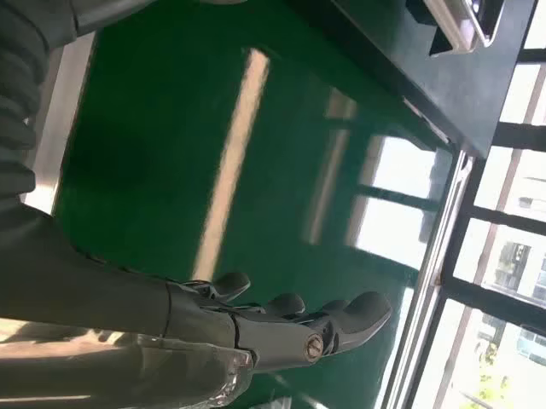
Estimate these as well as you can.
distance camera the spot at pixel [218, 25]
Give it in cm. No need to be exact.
~33 cm

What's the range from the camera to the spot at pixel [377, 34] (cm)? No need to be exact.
~40 cm

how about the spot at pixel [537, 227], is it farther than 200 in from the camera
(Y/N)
N

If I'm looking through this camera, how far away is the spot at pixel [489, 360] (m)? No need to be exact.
~2.25 m

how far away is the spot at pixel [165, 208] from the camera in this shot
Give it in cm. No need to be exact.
~34 cm

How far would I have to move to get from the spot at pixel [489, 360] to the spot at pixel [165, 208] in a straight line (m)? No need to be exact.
~2.61 m

